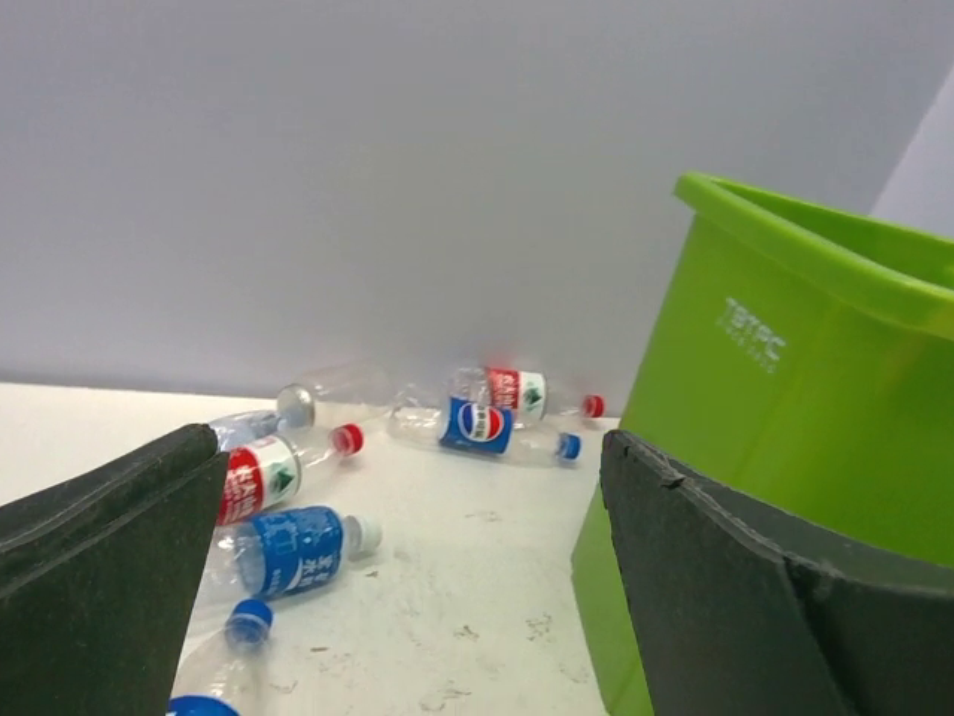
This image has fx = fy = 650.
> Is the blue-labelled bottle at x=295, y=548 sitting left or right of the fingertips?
left
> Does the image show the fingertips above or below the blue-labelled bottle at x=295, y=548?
above
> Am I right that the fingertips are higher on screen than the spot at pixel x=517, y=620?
yes
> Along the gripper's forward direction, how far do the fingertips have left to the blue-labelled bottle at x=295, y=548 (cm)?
12 cm
